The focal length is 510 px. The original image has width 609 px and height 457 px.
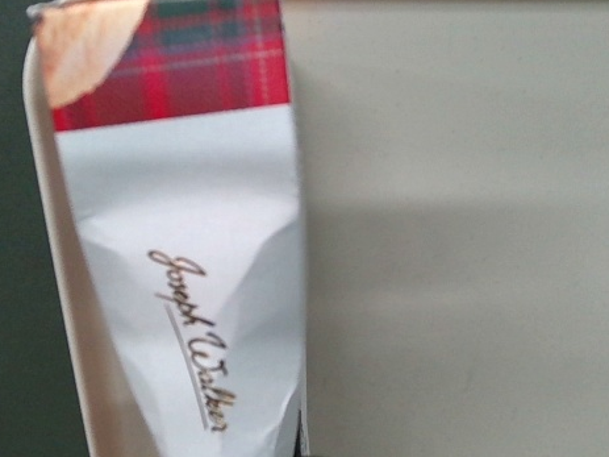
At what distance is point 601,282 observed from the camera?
19.6 cm

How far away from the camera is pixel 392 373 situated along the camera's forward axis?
0.197m

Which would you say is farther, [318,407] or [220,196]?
[318,407]

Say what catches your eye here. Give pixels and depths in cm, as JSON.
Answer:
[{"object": "cookie box", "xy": [186, 271], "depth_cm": 8.6}]

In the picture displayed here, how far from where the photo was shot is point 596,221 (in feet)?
0.619

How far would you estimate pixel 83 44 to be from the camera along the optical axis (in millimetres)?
80

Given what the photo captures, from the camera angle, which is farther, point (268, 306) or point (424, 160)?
point (424, 160)

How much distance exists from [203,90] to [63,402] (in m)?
0.157

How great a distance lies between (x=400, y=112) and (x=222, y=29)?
0.100 meters

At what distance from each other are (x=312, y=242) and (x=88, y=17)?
113 mm

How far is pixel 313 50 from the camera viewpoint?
0.532 ft

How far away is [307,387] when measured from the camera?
0.641 feet

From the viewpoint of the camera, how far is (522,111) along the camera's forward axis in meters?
0.175

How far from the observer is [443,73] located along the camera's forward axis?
0.169 meters

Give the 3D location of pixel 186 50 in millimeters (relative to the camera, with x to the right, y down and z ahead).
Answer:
(-19, -28, 81)

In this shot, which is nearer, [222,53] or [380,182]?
[222,53]

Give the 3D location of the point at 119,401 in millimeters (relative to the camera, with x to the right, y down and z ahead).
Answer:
(-70, 65, 186)

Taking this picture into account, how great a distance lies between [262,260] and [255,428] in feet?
0.103
